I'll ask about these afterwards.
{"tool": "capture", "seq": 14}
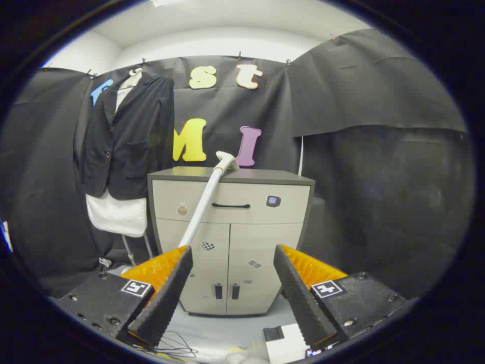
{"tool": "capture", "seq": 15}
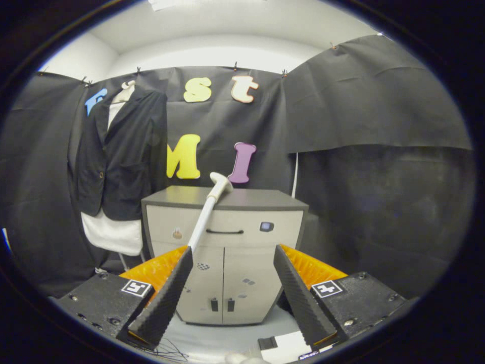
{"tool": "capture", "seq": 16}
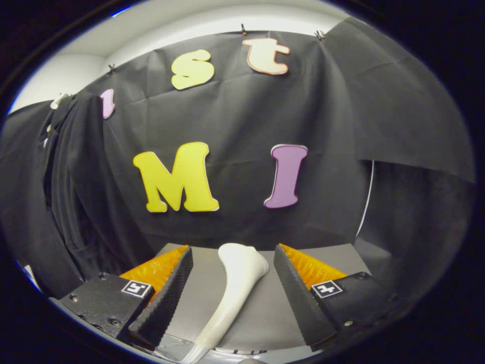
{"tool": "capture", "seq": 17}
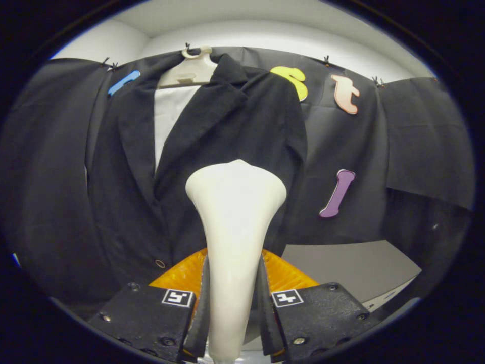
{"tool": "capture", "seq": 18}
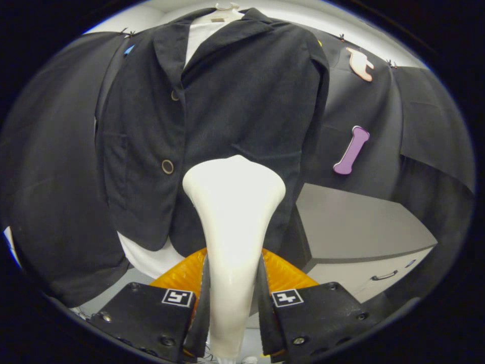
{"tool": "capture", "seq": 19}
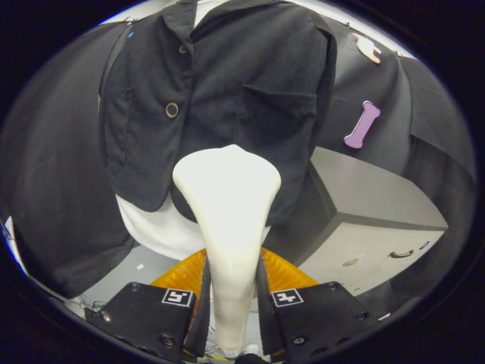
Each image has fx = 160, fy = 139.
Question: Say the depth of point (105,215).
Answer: Around 79.0 cm.

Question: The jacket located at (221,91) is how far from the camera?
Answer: Around 16.3 cm.

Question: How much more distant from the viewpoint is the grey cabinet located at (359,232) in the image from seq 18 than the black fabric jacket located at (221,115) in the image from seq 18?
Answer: Around 3.7 cm.

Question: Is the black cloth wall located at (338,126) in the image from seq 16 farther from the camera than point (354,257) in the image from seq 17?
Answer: Yes.

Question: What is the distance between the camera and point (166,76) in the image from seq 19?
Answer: Around 15.1 cm.

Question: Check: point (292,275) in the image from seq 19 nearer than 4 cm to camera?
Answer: No.

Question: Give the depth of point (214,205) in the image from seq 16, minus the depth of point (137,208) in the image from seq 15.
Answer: 14.4 cm.

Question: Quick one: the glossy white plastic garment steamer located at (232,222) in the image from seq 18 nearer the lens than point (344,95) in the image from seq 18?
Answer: Yes.

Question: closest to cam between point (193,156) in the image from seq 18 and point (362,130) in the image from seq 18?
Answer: Point (193,156) in the image from seq 18.

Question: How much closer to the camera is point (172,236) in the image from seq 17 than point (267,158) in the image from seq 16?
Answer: 39.6 cm.

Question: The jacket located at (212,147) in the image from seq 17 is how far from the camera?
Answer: Around 20.7 cm.

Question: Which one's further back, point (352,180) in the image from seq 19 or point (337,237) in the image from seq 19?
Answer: Point (352,180) in the image from seq 19.

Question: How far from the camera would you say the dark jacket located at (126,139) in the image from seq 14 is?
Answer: Around 48.6 cm.

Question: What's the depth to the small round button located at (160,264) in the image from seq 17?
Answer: Around 20.4 cm.

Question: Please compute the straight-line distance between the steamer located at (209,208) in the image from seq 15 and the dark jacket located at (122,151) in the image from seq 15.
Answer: Around 42.5 cm.

